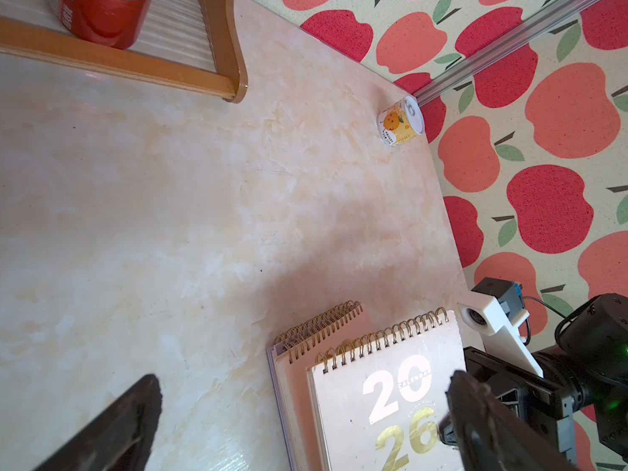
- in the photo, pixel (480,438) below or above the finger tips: below
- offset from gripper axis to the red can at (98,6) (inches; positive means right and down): [-6, -5]
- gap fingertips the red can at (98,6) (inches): 11
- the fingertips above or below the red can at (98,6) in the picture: below
